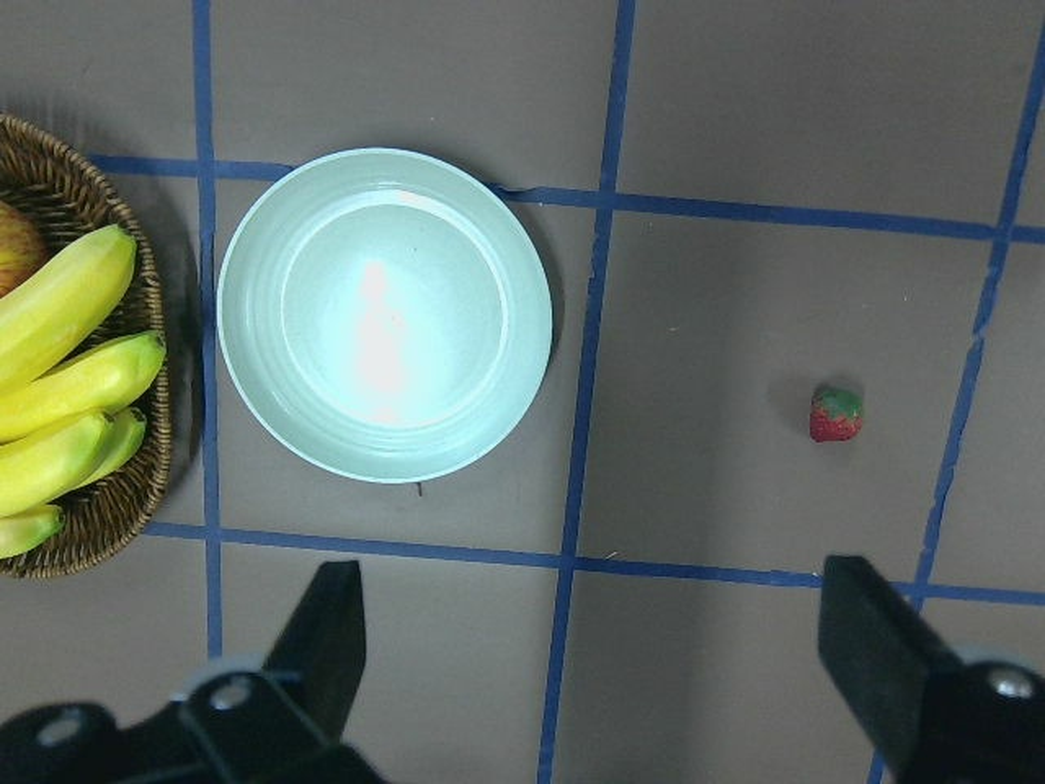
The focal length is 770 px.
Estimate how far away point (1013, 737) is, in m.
0.089
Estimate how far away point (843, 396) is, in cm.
46.6
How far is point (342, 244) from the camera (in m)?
0.453
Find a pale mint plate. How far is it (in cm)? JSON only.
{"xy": [386, 302], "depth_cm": 46.2}
